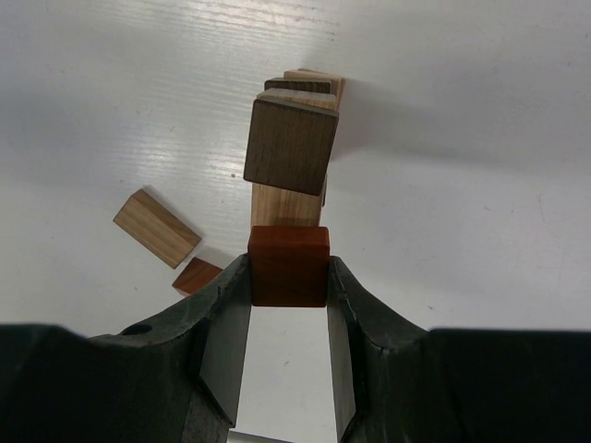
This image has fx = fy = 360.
Query: What's the fingertip-to-target distance if the target is the reddish-brown block @ column 290, row 256?
Result: 1.5 cm
